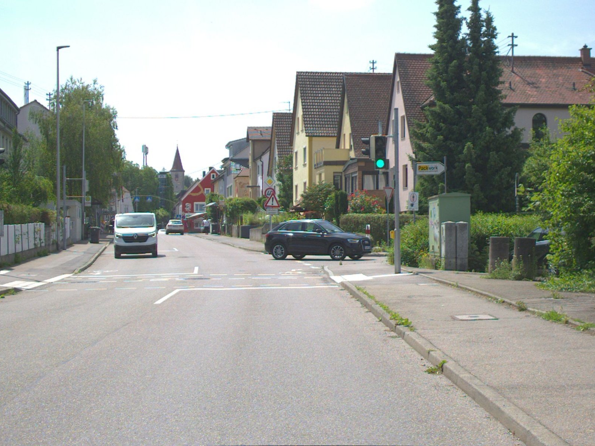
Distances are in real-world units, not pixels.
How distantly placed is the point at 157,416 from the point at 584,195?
1391cm

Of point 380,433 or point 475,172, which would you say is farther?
point 475,172

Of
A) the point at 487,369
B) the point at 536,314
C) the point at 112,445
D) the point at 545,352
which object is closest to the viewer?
the point at 112,445

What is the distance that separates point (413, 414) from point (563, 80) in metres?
65.6

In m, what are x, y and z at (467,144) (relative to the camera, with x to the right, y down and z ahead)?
(7.71, -3.54, 57.67)

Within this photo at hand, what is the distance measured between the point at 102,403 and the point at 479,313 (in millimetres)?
8887

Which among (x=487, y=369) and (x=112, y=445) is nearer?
(x=112, y=445)

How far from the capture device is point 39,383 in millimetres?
11587

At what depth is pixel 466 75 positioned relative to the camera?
5869cm

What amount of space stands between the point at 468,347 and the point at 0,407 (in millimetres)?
5320

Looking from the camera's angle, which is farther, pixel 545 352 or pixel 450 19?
pixel 450 19

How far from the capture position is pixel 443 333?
15.2 m

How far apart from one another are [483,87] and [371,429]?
166 feet

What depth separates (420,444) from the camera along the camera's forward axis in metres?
8.39

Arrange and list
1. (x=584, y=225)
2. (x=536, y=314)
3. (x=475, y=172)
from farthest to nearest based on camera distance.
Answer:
(x=475, y=172) > (x=584, y=225) > (x=536, y=314)

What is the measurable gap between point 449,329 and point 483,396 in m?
5.65

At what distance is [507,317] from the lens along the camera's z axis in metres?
17.4

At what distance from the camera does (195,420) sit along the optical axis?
9442 millimetres

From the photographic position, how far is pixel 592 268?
2293cm

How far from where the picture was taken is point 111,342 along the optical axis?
1560 centimetres

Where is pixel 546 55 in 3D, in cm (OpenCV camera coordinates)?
(1467, -979, 7481)

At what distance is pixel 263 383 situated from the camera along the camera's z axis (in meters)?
11.4

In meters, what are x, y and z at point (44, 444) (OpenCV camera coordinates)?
(-1.69, 1.47, 8.51)
